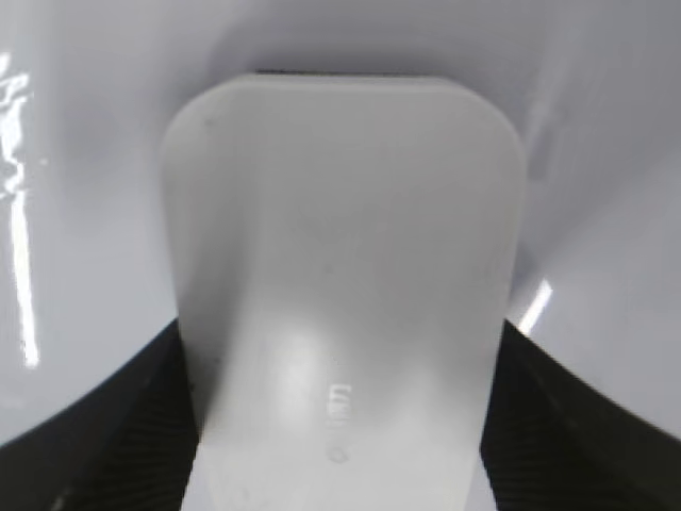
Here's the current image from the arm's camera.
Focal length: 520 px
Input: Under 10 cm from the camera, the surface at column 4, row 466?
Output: yes
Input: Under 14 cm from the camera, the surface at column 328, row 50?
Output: yes
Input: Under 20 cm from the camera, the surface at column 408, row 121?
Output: yes
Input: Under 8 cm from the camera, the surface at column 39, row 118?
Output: no
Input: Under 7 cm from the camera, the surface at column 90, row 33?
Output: no
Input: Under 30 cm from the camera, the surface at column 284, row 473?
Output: yes
